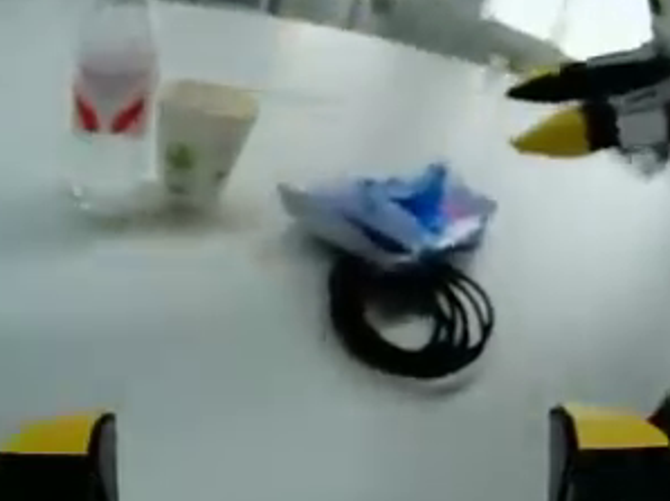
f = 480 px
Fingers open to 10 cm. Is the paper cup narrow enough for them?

yes

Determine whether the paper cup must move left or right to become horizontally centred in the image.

right

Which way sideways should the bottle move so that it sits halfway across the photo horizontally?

right

